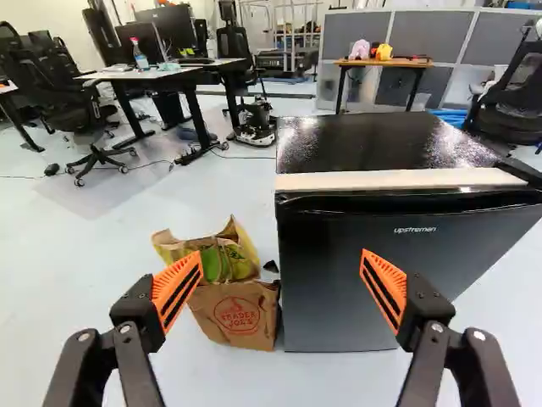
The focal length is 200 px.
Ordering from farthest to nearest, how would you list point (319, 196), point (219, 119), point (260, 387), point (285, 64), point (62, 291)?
point (285, 64) > point (219, 119) > point (62, 291) > point (260, 387) > point (319, 196)

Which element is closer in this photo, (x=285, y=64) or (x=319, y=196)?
(x=319, y=196)

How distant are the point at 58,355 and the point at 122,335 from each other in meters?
1.217

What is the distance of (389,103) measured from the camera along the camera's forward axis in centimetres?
274.6

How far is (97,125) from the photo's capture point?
1.660 meters

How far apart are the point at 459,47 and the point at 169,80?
3.024m

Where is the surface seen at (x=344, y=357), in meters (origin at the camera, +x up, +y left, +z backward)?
(-0.561, -0.251, -0.774)

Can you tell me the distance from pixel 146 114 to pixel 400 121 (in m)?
3.977

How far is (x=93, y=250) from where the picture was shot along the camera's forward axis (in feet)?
3.992

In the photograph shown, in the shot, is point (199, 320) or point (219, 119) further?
point (219, 119)

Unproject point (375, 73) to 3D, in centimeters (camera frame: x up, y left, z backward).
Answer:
(183.9, -126.9, -263.8)

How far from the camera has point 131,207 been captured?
153.2 centimetres

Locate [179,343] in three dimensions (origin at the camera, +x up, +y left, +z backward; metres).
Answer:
(-0.545, 0.414, -0.829)

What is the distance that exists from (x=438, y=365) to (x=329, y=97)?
3700mm

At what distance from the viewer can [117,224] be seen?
1394 millimetres

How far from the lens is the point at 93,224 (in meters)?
1.401

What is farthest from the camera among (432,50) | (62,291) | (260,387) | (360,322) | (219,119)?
(219,119)

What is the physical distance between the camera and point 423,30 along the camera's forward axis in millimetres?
2186

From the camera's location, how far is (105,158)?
191.1cm

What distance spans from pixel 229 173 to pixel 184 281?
1.791m

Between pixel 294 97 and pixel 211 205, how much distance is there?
340.9cm

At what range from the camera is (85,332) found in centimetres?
10.2

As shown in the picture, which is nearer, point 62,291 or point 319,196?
point 319,196
